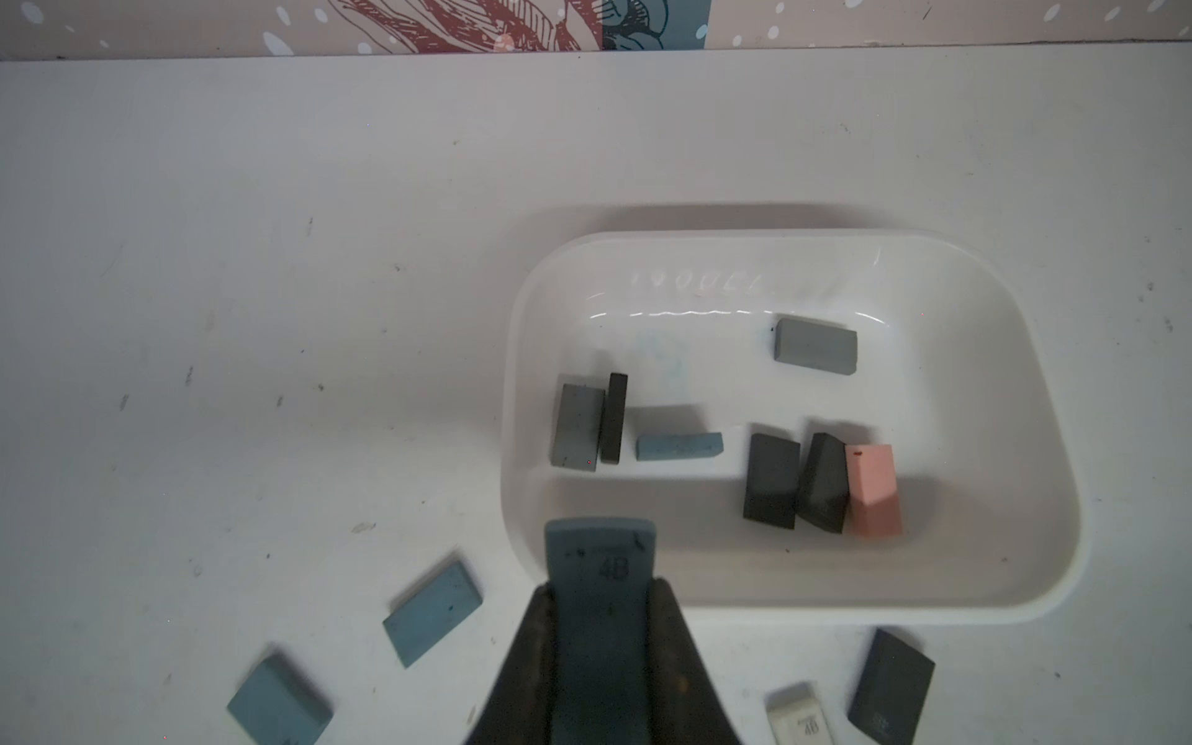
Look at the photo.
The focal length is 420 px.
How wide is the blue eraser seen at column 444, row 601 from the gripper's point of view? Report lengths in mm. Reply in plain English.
Edge to edge, the blue eraser seen at column 444, row 601 spans 25 millimetres.
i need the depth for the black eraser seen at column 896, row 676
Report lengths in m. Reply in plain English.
Along the camera's viewing axis, the black eraser seen at column 896, row 676 is 0.203 metres out.
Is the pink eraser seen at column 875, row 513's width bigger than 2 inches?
No
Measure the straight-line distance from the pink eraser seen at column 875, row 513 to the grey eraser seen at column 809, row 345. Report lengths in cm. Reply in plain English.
The Euclidean distance from the pink eraser seen at column 875, row 513 to the grey eraser seen at column 809, row 345 measures 9.1 centimetres.
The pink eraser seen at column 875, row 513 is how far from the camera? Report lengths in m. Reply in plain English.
The camera is separated from the pink eraser seen at column 875, row 513 by 0.217 metres.
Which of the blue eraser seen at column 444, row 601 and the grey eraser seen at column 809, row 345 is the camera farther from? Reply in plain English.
Between the blue eraser seen at column 444, row 601 and the grey eraser seen at column 809, row 345, the one lying at greater depth is the grey eraser.
